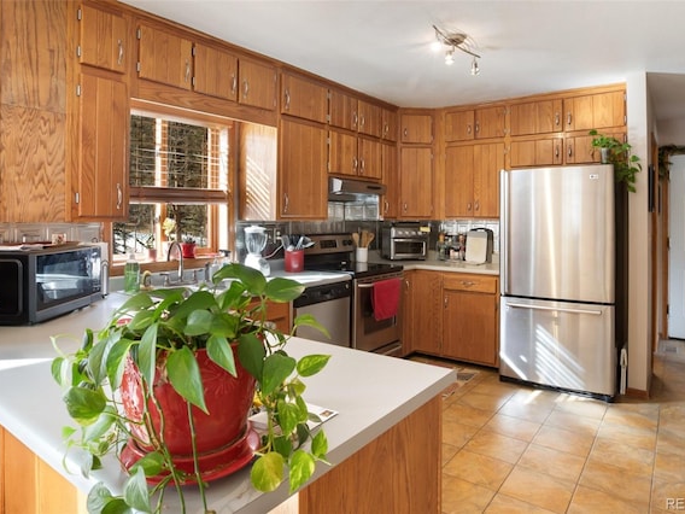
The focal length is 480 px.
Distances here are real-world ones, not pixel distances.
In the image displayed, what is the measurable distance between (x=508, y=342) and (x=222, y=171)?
257cm

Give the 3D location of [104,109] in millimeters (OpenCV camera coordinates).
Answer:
(-1223, -760, 2505)

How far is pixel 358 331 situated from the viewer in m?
3.76

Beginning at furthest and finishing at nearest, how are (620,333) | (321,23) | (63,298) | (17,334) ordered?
(620,333) > (321,23) > (63,298) > (17,334)

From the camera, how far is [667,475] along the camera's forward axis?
2.39m

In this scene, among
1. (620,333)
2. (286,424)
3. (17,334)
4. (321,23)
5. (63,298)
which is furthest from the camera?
(620,333)

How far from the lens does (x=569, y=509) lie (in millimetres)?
2125

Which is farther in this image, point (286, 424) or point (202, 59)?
point (202, 59)

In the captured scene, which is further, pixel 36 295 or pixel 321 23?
pixel 321 23

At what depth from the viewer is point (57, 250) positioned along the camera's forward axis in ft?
6.84

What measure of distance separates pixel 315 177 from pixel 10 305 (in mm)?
2342

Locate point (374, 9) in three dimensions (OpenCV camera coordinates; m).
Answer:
(0.17, -1.31, 2.53)

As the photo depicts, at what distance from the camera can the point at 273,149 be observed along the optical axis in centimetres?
346

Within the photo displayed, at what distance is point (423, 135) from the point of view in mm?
4652

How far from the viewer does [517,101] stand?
417 cm

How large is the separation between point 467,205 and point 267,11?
2.62m

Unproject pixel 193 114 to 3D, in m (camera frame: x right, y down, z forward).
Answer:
(-0.99, -0.95, 3.21)

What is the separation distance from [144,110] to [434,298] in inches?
110

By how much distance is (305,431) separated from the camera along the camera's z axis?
816 mm

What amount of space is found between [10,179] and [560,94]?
12.8ft

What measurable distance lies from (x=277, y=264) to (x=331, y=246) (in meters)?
0.60

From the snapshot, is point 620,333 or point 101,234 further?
point 620,333

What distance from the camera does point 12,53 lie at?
2129 mm
